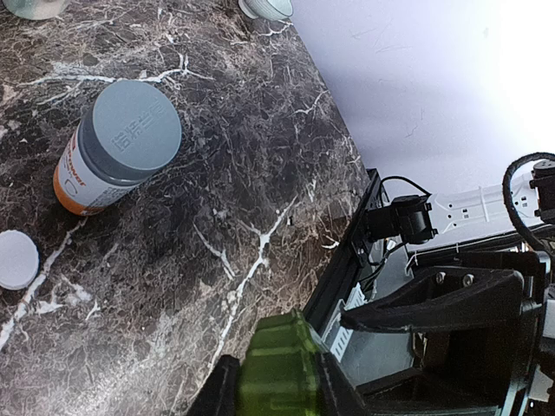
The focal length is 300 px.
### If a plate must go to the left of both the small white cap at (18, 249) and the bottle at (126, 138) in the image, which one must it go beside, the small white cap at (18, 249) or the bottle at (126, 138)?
the small white cap

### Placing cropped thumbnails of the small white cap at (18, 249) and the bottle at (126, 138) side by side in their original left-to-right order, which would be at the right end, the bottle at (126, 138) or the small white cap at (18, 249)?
the bottle

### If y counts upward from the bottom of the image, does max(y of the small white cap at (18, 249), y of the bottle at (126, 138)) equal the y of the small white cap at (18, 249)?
no

